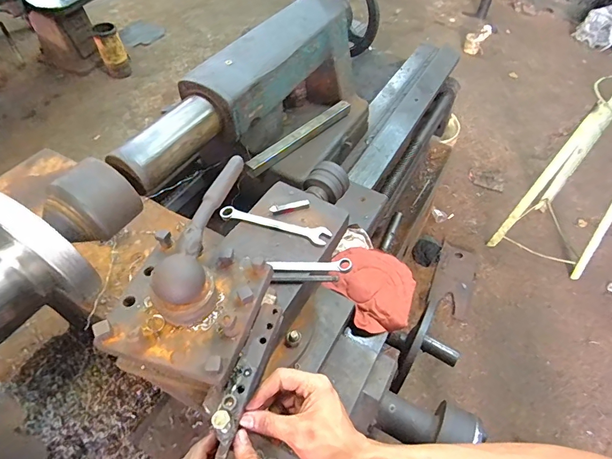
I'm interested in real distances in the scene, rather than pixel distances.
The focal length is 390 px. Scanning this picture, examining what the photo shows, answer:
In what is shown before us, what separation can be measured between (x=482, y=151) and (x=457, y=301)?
994mm

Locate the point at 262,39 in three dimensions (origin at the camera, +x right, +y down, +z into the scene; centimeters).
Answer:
(-7.7, -34.5, 72.8)

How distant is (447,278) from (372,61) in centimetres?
94.5

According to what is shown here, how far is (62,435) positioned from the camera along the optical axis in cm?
65.4

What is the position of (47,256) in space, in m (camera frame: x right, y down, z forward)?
(-0.278, 0.029, 0.457)

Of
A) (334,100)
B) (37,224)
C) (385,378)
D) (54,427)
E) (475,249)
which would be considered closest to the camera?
(37,224)

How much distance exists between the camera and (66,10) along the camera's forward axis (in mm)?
2317

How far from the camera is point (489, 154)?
2.153 metres

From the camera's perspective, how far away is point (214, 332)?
0.413m

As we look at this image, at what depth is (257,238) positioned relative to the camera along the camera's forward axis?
1.917 feet

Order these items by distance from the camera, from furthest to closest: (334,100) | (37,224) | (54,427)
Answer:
(334,100) > (54,427) > (37,224)

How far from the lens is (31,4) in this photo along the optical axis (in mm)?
2172

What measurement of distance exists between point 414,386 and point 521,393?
405 millimetres

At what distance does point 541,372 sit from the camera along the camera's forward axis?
1463 mm

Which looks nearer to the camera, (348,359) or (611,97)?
(348,359)

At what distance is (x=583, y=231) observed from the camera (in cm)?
182.6

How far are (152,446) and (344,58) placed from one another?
793mm

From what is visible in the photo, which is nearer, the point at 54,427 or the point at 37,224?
the point at 37,224

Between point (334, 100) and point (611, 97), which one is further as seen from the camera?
point (611, 97)

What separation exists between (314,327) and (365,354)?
9.5 centimetres

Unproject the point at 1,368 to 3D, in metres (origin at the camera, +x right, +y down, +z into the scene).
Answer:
(-1.025, 0.469, 1.444)

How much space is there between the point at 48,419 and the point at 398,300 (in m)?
0.599

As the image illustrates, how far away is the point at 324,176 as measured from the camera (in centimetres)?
65.2
